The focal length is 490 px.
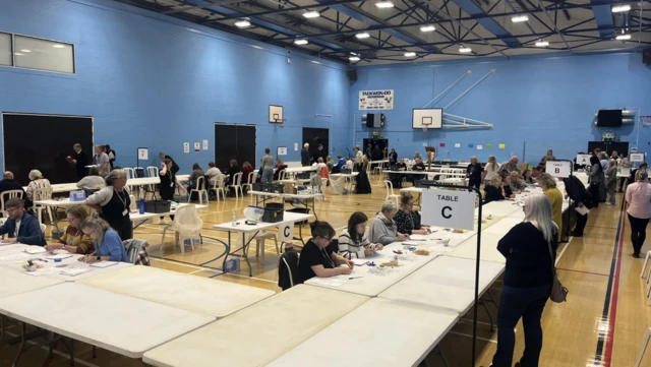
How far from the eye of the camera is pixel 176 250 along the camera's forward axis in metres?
8.03

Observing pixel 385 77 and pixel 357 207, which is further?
pixel 385 77

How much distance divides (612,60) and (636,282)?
1644 centimetres

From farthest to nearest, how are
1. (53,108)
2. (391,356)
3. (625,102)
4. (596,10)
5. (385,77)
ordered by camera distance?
1. (385,77)
2. (625,102)
3. (596,10)
4. (53,108)
5. (391,356)

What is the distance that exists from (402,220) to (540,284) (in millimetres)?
2950

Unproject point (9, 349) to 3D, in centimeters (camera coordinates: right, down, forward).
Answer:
(-269, 141, 416)

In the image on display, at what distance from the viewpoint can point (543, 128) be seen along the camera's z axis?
21.1 meters

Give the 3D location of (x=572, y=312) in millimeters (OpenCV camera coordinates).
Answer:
(2689, 1408, 5312)

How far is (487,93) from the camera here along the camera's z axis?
22.2 metres

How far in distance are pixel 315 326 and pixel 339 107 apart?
22108 millimetres

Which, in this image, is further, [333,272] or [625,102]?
[625,102]

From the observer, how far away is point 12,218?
213 inches

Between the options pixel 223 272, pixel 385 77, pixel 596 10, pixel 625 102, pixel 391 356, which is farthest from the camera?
pixel 385 77

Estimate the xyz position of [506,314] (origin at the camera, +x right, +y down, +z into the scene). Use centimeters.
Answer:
(124, 90, 335)

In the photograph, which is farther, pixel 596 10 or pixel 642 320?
pixel 596 10

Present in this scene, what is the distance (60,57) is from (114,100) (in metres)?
1.79

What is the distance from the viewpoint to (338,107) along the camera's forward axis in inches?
962

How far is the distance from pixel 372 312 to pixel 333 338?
51 cm

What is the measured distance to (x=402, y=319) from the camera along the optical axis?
3.09 metres

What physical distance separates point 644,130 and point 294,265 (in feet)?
65.3

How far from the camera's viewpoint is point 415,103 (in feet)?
78.1

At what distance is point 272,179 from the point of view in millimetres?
14633

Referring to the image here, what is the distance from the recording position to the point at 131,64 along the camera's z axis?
1437 cm
